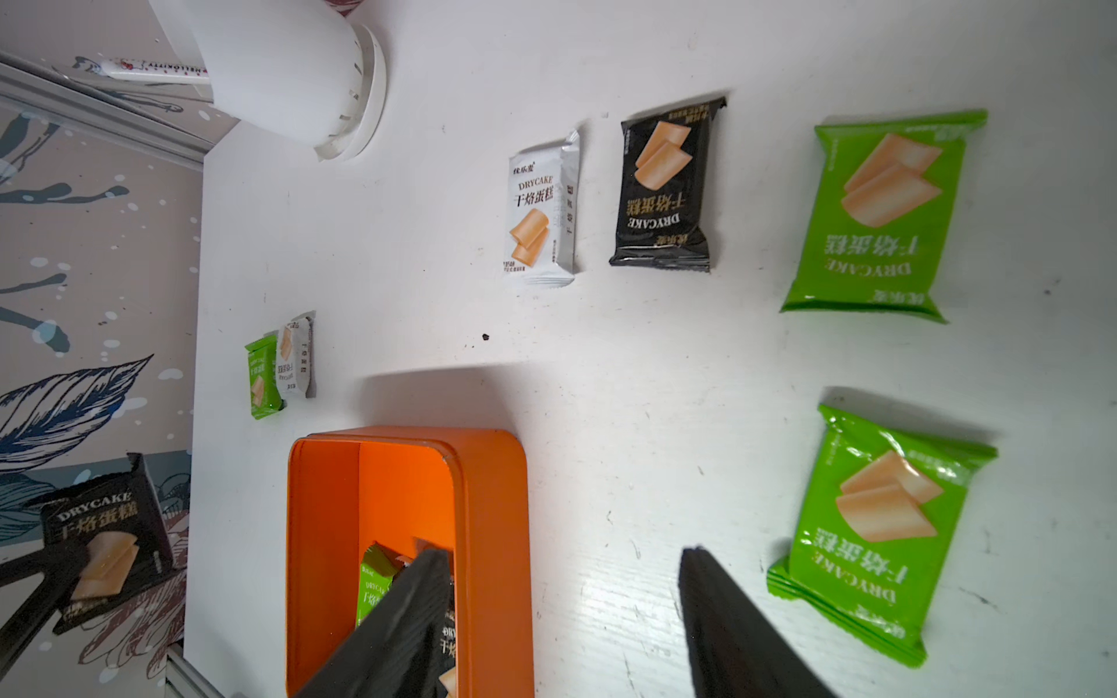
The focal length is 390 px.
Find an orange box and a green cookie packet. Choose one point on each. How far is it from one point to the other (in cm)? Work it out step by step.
Orange box: at (390, 485), depth: about 32.0 cm
Green cookie packet: at (265, 398), depth: about 41.9 cm
Difference in the image plane: about 18.5 cm
Depth difference = 41.9 - 32.0 = 9.9 cm
Distance = sqrt(difference in the image plane^2 + depth difference^2) = sqrt(18.5^2 + 9.9^2) = 21.0 cm
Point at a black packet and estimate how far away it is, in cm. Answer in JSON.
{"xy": [661, 241], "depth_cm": 19.6}
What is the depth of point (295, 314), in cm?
42.4
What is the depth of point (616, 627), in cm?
21.3
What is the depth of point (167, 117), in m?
0.576
